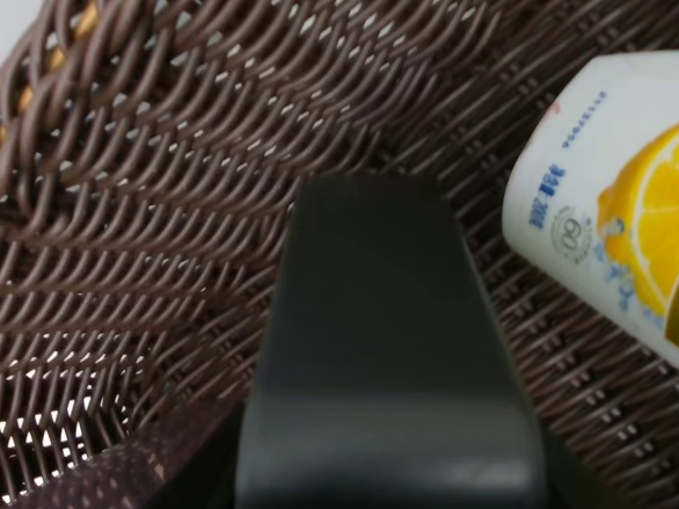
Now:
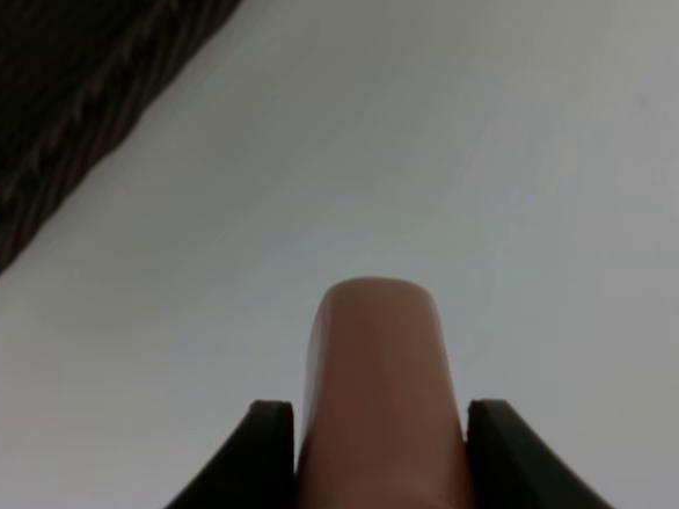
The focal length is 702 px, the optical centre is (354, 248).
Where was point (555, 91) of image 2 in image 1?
out of view
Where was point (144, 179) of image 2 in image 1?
out of view
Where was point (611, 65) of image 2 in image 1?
out of view
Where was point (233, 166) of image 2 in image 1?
out of view
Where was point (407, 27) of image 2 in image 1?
out of view
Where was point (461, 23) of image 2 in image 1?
out of view
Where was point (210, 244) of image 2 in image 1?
out of view
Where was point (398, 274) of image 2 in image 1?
out of view
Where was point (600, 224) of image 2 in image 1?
out of view
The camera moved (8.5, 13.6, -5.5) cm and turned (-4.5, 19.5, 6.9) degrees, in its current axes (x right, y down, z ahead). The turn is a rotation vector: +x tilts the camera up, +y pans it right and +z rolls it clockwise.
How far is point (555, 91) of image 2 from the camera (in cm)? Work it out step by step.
Match in image 1: out of view, so can't triangulate
Estimated depth ~ 29.0 cm
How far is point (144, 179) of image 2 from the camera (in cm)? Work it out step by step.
Match in image 1: out of view, so can't triangulate
Estimated depth ~ 30.2 cm
